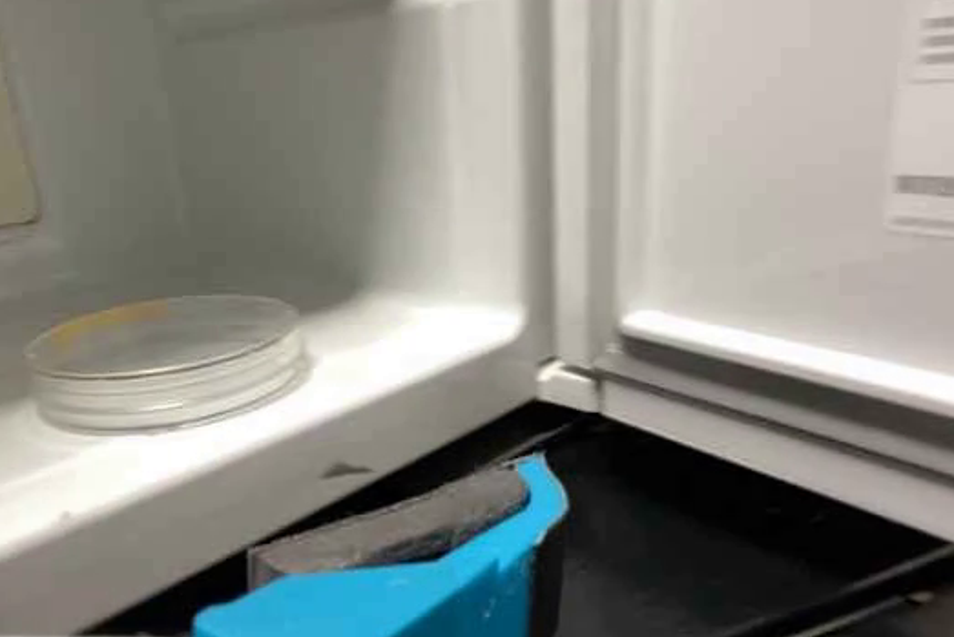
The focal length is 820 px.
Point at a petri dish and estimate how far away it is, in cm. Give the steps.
Position in the image: (161, 378)
Edges: (33, 383), (302, 341)
Span in pixels = √((302 − 33)² + (383 − 341)²) = 272 px
Real span ≈ 8.9 cm
Depth = focal length × real span ÷ span in pixels = 820 × 8.9 ÷ 272 = 26.8 cm
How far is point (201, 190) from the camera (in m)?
0.481
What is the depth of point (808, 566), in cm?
27.2
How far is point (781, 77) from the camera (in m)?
0.223
